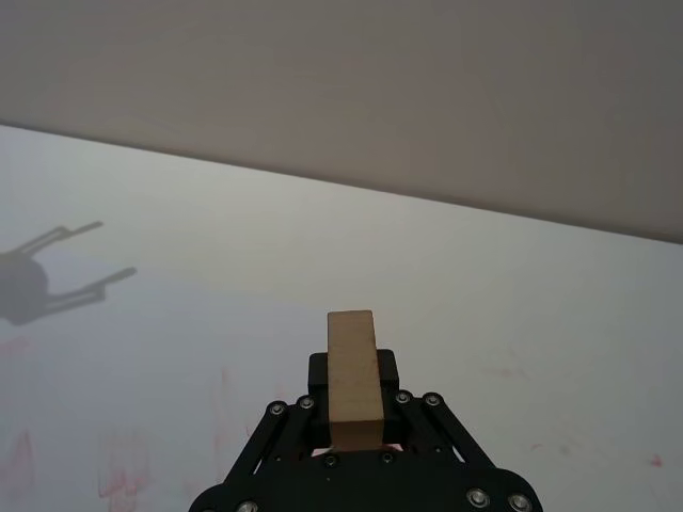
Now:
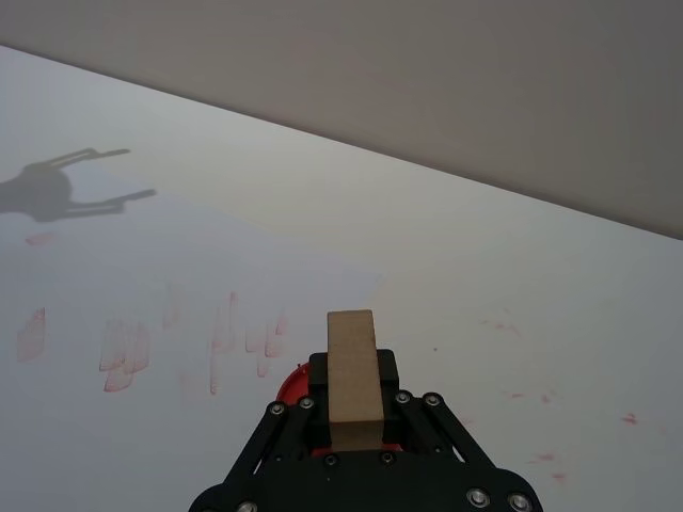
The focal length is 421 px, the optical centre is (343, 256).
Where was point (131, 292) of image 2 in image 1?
[123, 394]
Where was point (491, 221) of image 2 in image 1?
[481, 251]
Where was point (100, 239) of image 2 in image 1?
[83, 335]
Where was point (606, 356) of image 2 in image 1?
[618, 391]
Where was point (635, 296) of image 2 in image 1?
[637, 315]
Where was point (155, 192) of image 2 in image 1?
[135, 270]
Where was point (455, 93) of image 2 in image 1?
[427, 123]
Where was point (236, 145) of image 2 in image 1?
[211, 201]
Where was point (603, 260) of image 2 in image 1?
[599, 279]
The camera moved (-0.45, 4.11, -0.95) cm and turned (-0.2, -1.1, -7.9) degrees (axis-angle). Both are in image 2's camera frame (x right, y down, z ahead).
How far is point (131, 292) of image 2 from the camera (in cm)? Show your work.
Match in image 1: (123, 394)
Lens distortion: small
Without the rotation = (123, 394) rotated by (0.2, 1.1, 7.9) degrees = (117, 360)
Disparity in y = 360 − 292 = 68 px
Pixels from centre = 360 − 256 = 104 px
Depth = (focal length × move down − pixels from centre × move ahead) ÷ disparity = (421 × 4.11 − 104 × (-0.95)) ÷ 68 = (1730.31 − (-98.8)) ÷ 68 = 1829.11 ÷ 68 = 26.9 cm
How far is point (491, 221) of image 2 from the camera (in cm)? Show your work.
Match in image 1: (481, 251)
Lens distortion: small
Without the rotation = (481, 251) rotated by (0.2, 1.1, 7.9) degrees = (489, 269)
Disparity in y = 269 − 221 = 48 px
Pixels from centre = 269 − 256 = 13 px
Depth = (focal length × move down − pixels from centre × move ahead) ÷ disparity = (421 × 4.11 − 13 × (-0.95)) ÷ 48 = (1730.31 − (-12.35)) ÷ 48 = 1742.66 ÷ 48 = 36.3 cm
